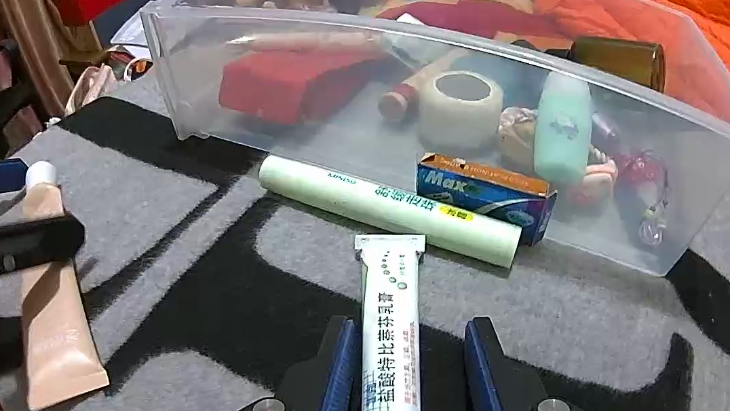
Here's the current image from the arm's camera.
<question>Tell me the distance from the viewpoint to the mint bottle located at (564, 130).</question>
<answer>It's 12.3 centimetres away.</answer>
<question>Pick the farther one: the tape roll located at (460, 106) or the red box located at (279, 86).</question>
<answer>The red box, it's more distant.</answer>
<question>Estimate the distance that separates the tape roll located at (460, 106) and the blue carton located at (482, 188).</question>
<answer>My estimate is 3.0 centimetres.</answer>
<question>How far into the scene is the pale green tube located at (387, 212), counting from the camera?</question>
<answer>It's roughly 15.0 centimetres from the lens.</answer>
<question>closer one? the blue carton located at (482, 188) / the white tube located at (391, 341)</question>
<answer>The white tube, I think.</answer>
